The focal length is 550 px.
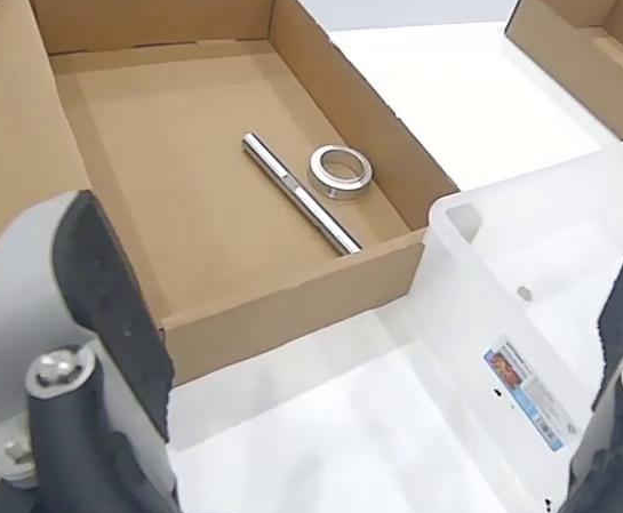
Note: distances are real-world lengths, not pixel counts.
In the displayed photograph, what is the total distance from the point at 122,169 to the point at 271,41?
216 mm

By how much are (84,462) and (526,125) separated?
567 millimetres

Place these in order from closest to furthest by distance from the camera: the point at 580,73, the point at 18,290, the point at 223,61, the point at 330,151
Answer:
1. the point at 18,290
2. the point at 330,151
3. the point at 223,61
4. the point at 580,73

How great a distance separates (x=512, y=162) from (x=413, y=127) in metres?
0.10

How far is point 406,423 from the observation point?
32.4 cm

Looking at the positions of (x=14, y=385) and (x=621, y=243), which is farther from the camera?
(x=621, y=243)

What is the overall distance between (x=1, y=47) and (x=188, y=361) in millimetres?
257

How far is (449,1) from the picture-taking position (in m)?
2.04

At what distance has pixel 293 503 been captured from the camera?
0.940 ft

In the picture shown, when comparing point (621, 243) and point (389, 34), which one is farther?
point (389, 34)

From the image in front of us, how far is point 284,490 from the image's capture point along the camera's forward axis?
0.29 meters

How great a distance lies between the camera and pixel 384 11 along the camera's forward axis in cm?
190.6

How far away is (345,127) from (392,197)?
7.9 cm

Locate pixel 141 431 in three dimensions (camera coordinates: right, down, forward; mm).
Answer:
(-28, 29, 94)

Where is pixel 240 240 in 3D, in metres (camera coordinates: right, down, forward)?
(-0.048, -0.011, 0.380)

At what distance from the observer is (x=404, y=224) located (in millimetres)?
416

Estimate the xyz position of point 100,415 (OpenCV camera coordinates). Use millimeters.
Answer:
(-31, 23, 84)

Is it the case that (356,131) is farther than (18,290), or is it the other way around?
(356,131)

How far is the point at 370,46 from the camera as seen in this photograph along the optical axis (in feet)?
1.93

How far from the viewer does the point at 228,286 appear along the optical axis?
1.160 feet

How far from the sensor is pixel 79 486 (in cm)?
7.5

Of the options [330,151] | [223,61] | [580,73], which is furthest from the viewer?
[580,73]
